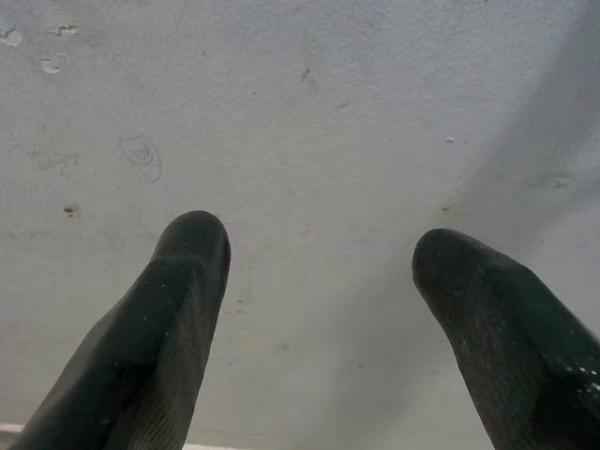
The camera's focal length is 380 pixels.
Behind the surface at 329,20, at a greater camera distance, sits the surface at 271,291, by sixteen centimetres.
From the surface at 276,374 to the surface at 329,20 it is forty centimetres.
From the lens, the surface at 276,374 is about forty-eight centimetres away.
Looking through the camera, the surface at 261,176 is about thirty centimetres away.
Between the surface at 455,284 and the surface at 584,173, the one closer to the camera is the surface at 455,284.
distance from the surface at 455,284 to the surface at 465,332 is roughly one centimetre
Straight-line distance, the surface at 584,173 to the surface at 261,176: twenty-three centimetres.
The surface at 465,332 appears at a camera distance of eight centimetres.
